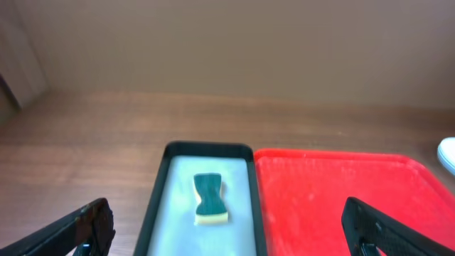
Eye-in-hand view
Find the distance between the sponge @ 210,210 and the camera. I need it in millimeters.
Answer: Somewhere near 388 mm.
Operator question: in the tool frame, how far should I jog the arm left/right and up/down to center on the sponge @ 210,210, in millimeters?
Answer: Move 28 mm to the left and 221 mm down.
